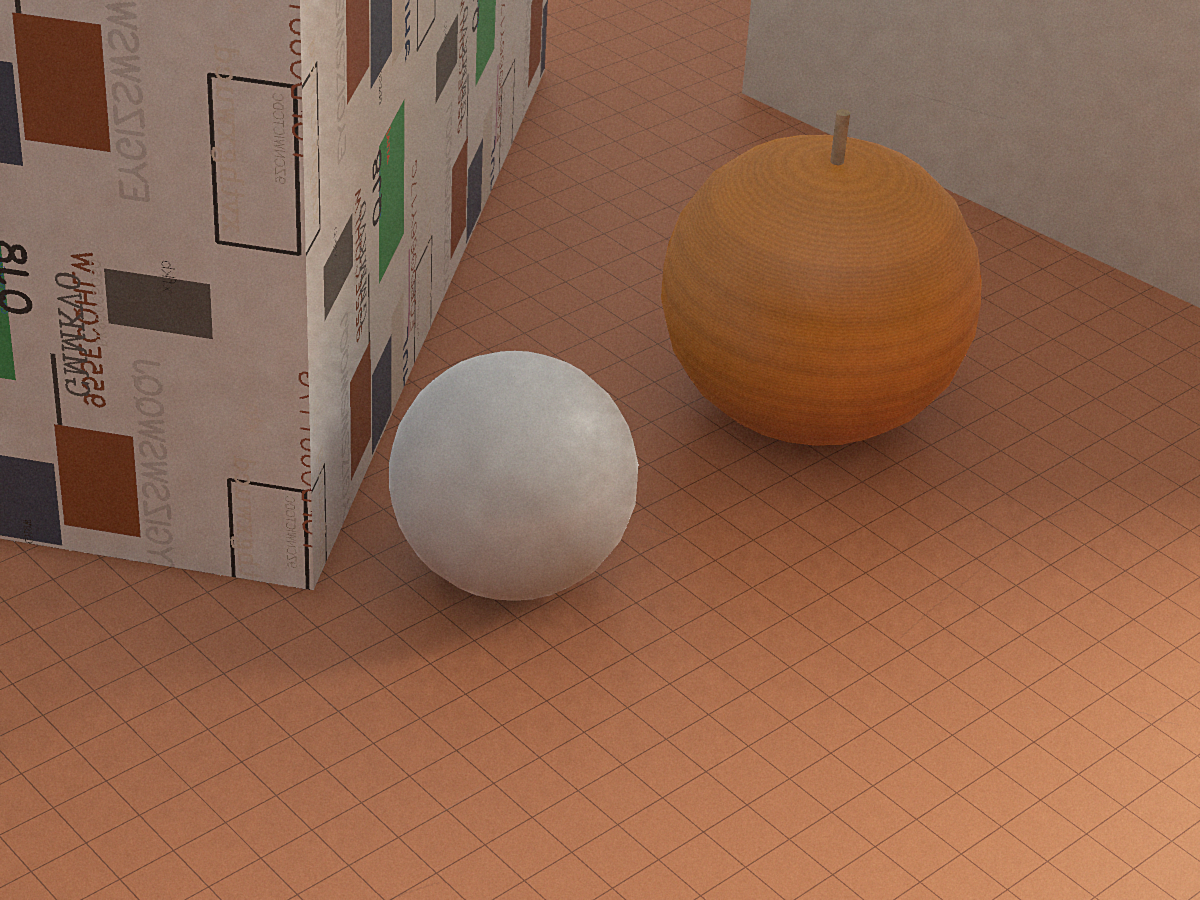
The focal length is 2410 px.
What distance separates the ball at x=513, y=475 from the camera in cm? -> Depth: 39.3 cm.
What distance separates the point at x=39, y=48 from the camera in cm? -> Depth: 36.5 cm.
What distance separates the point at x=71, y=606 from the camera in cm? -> Depth: 41.3 cm.
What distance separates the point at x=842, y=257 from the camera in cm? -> Depth: 42.6 cm.
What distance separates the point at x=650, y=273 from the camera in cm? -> Depth: 50.8 cm.
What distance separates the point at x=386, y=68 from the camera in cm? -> Depth: 41.3 cm.
